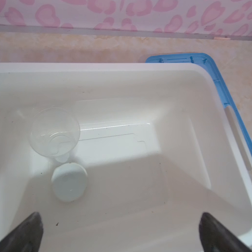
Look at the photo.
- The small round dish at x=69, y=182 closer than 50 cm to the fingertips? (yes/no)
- Yes
